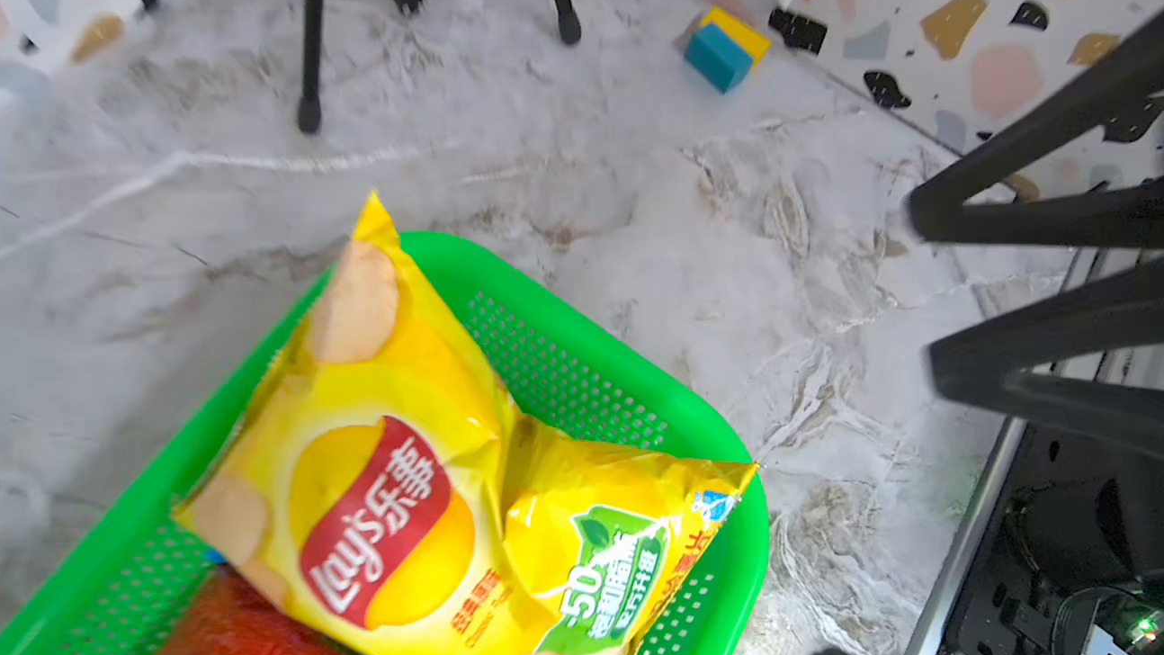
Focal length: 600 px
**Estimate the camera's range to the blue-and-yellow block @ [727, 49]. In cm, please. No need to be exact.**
Around 50 cm.

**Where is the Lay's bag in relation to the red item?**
The Lay's bag is lying next to and partly over the red item.

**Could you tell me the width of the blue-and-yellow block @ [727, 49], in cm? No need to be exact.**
Maybe 6 cm.

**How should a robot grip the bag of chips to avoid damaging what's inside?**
Pinch it gently by a sealed edge or corner so the chips aren't crushed.

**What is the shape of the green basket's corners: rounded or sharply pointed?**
Rounded

